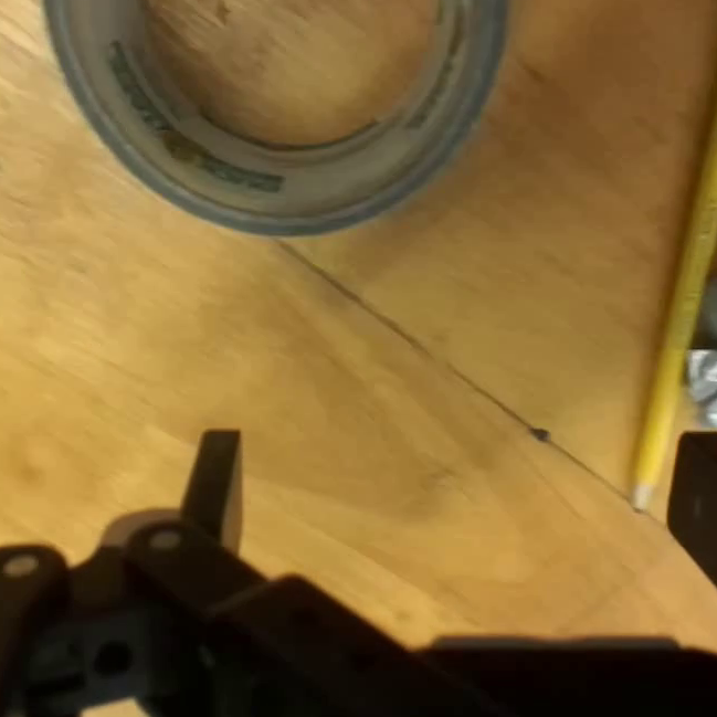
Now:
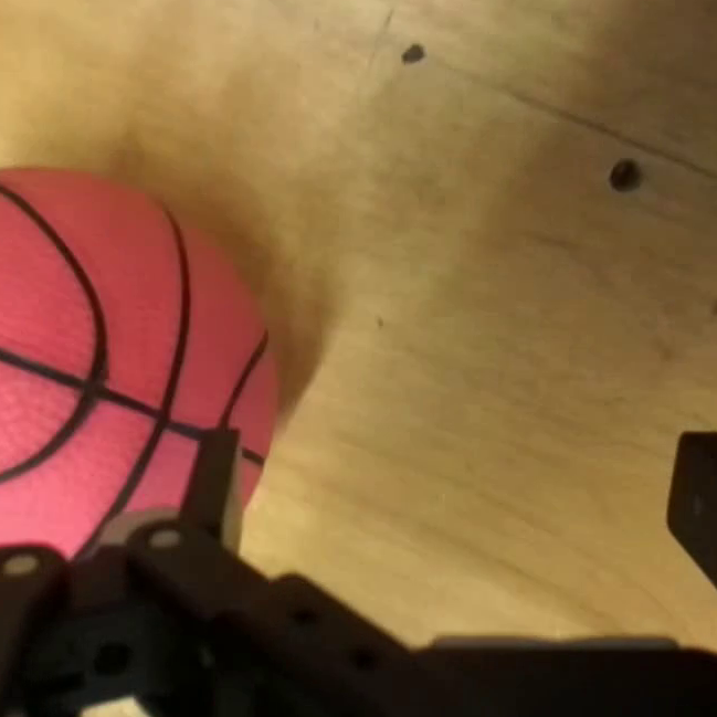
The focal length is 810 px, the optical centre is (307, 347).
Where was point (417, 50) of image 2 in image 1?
out of view
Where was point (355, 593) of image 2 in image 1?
out of view
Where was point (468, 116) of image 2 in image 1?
out of view
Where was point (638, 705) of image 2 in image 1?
on the gripper
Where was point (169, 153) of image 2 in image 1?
out of view
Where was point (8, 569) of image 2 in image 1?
on the gripper
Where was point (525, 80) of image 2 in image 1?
out of view
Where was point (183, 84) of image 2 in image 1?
out of view
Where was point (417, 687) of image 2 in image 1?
on the gripper
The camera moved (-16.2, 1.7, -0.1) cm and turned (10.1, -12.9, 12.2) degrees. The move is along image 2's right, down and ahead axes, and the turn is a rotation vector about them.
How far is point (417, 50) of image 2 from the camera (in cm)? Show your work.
Same point in image 1: out of view, so can't triangulate
Depth ≈ 23.0 cm
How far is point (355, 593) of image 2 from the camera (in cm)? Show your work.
Same point in image 1: out of view, so can't triangulate
Depth ≈ 29.9 cm
